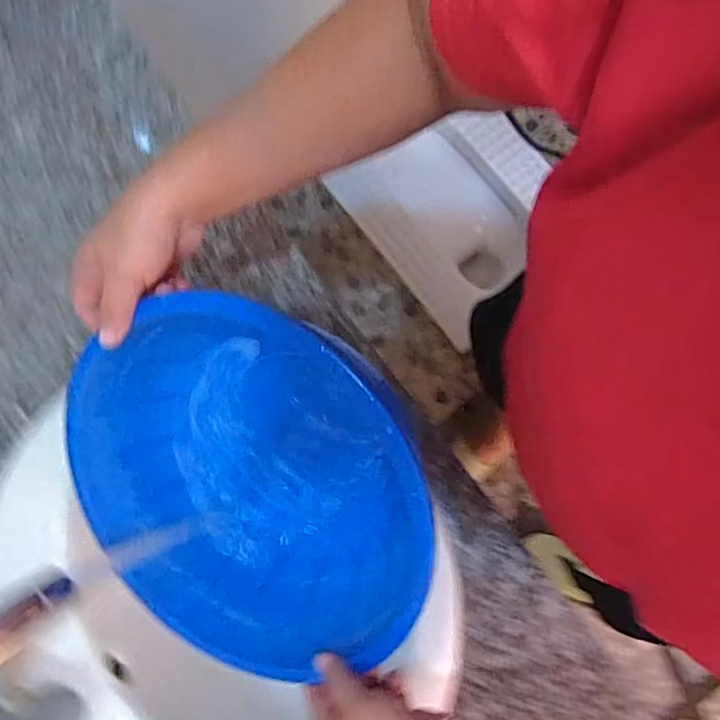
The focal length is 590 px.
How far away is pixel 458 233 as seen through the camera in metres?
1.370

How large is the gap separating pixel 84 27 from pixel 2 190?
21.7 cm

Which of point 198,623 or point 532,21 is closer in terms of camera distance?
point 532,21

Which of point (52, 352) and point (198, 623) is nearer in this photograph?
point (198, 623)

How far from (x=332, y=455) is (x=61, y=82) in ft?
1.776

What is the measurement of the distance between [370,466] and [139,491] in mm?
209

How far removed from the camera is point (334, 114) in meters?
0.390

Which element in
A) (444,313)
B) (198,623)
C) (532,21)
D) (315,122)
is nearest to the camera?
(532,21)

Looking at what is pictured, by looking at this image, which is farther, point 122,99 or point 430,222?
point 430,222

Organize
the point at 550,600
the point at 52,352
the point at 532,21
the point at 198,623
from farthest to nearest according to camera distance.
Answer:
the point at 52,352
the point at 550,600
the point at 198,623
the point at 532,21

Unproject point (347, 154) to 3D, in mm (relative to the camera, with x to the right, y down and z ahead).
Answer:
(-9, -143, 413)

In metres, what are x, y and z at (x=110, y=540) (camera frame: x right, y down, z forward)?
(-0.215, 0.156, 0.510)

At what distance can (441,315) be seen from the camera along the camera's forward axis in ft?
3.938

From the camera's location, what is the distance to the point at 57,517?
572mm

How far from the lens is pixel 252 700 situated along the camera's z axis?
1.879 ft

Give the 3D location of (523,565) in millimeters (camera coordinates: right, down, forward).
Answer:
(155, 194, 560)

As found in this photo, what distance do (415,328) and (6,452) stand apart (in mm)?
772

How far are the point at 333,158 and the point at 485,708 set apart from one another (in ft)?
1.594

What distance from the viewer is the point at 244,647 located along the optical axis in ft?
1.596

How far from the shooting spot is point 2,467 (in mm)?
595

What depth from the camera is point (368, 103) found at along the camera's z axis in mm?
388

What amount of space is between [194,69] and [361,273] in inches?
19.28

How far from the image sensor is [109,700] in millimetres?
535
